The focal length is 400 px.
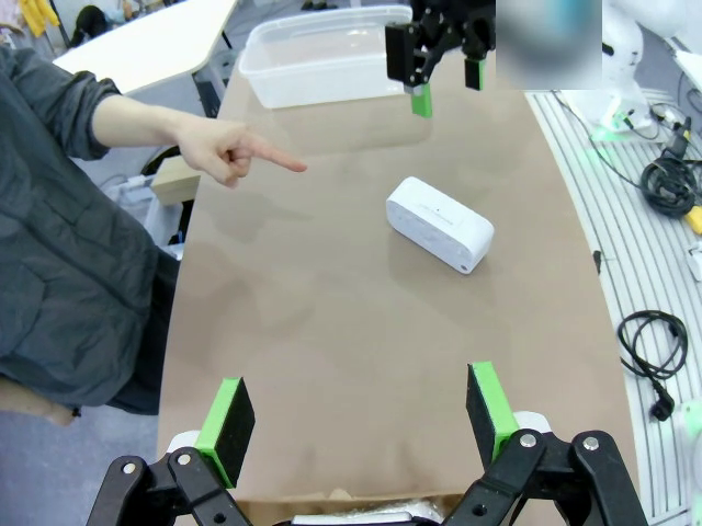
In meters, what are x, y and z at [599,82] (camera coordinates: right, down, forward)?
(0.503, -0.383, 0.646)

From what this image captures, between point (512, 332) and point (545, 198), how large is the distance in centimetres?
22.3

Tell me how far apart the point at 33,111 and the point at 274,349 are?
0.51 meters

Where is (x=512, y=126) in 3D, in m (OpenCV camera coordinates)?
(0.275, -0.247, 0.625)

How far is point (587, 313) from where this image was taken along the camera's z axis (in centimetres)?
45.8

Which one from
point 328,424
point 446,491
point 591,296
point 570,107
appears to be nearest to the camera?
point 446,491

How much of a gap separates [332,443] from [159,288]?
505mm

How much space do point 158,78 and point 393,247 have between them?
31.04 inches

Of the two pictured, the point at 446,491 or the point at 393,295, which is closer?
the point at 446,491

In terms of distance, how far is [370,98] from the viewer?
69.0 centimetres

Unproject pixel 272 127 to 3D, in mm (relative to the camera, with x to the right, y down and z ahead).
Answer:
(-147, -257, 682)

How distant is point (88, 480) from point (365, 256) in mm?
1623

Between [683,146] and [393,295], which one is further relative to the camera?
[683,146]

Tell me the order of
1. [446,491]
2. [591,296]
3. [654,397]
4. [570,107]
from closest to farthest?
[446,491] → [591,296] → [654,397] → [570,107]

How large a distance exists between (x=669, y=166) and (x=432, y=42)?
0.72 metres

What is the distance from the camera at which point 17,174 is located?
0.39 metres

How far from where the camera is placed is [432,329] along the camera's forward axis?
475mm

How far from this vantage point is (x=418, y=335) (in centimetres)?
47.5

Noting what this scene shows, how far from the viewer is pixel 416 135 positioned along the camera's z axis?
633 millimetres

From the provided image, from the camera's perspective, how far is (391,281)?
514mm

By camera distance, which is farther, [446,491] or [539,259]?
[539,259]

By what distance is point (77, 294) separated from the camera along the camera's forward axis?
0.50 m

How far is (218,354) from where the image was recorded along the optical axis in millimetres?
491
